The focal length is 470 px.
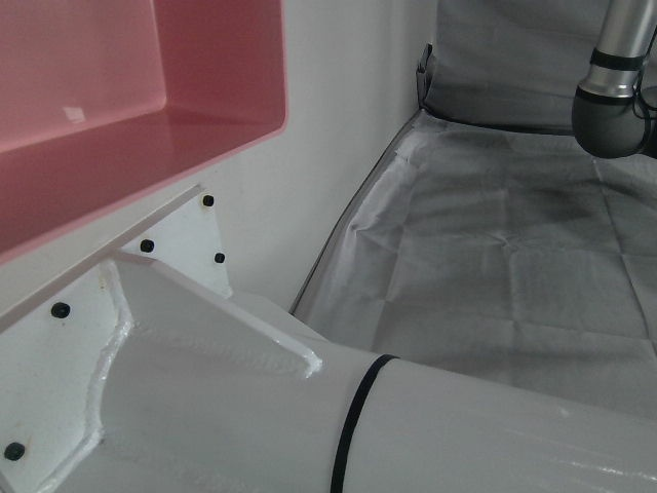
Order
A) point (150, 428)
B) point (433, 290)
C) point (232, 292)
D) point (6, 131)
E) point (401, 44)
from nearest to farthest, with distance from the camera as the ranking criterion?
point (6, 131) → point (150, 428) → point (232, 292) → point (433, 290) → point (401, 44)

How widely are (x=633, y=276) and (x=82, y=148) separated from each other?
796 millimetres

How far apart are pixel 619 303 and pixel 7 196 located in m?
0.76

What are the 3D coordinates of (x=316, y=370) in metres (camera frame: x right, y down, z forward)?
(-0.008, 0.076, 0.291)

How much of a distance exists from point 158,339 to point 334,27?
0.50m

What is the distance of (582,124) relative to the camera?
0.84m

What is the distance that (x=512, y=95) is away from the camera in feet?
4.18

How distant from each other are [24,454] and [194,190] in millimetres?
230

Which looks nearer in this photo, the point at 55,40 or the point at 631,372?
the point at 55,40

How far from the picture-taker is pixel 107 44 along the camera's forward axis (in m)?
0.31

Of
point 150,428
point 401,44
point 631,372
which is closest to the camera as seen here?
point 150,428

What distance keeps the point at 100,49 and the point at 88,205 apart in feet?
0.50

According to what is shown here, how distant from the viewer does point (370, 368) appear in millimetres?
288

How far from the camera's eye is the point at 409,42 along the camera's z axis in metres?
1.07

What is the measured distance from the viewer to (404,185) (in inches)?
38.70

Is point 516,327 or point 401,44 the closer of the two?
point 516,327

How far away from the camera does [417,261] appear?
30.93 inches

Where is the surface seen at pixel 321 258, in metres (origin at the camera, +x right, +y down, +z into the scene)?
(-0.013, 0.019, 0.749)

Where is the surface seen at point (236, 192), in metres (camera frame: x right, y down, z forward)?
(-0.096, -0.055, 0.489)

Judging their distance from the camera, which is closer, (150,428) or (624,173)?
(150,428)

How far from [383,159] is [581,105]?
1.233 feet

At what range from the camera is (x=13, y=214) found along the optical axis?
0.20 meters

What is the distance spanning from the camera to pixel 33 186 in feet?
0.74
